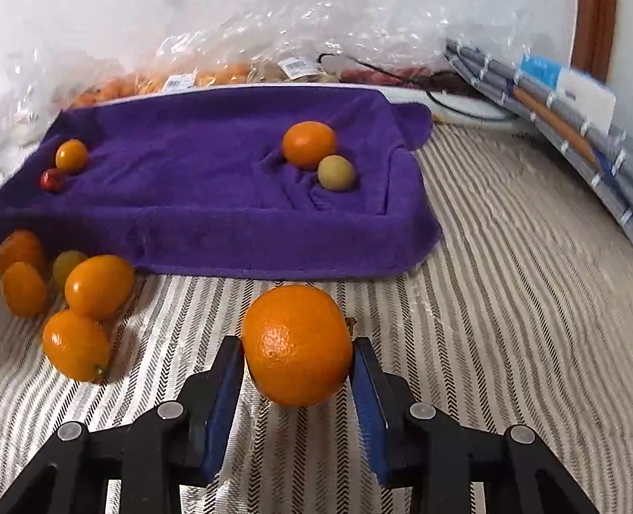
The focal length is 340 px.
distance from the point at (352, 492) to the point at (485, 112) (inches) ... 13.9
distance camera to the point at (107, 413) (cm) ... 11.8
